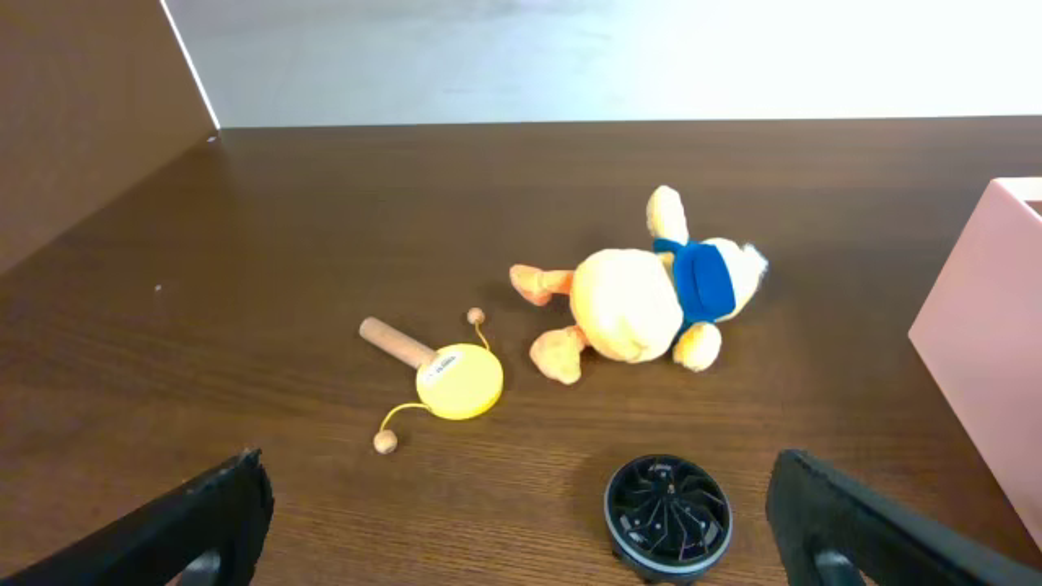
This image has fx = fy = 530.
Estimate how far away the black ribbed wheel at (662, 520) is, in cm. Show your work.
True span: about 5.0 cm
Edges: (606, 520), (730, 520)
Apparent span = 730 - 606 = 124 px
Distance from the camera = focal length * true span / apparent span = 530 * 5.0 / 124 = 21.4 cm
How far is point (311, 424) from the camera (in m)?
0.302
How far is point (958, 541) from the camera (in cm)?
6.1
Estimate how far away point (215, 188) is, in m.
0.560
